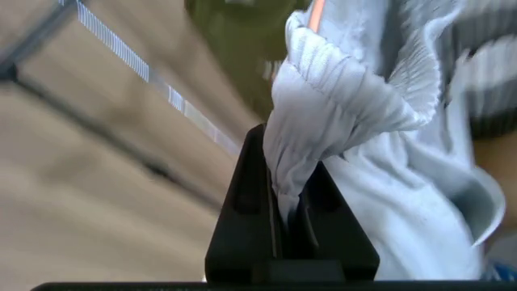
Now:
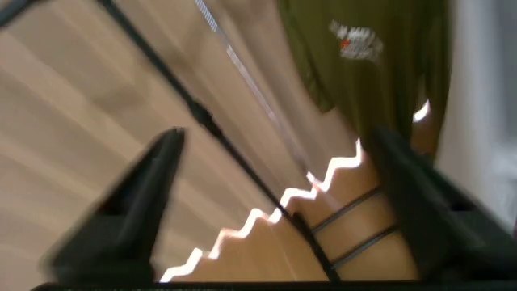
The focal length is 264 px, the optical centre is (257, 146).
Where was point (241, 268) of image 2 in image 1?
out of view
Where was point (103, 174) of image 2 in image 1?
[75, 241]
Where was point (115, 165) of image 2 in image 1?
[85, 230]
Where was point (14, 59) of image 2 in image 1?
out of view
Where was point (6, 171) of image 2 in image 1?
out of view
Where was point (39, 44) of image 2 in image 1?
out of view
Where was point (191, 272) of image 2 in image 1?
out of view
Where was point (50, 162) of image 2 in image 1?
[14, 246]
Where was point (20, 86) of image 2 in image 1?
out of view
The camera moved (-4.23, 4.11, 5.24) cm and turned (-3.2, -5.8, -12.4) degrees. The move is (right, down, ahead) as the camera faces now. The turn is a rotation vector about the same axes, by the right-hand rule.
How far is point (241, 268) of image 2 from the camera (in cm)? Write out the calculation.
In image 1: out of view, so can't triangulate
Depth by eye ≈ 112.5 cm
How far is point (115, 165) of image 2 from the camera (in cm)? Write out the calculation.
In image 1: (85, 230)
Lens distortion: small
Corrected for the turn = (85, 230) rotated by (3.2, 5.8, 12.4) degrees = (111, 177)
Disparity in y = 177 − 165 = 12 px
Pixels from centre = 177 − 146 = 31 px
Depth = (focal length × move down − pixels from centre × move ahead) ÷ disparity = (264 × 4.11 − 31 × 5.24) ÷ 12 = (1085.04 − 162.44) ÷ 12 = 922.6 ÷ 12 = 76.9 cm
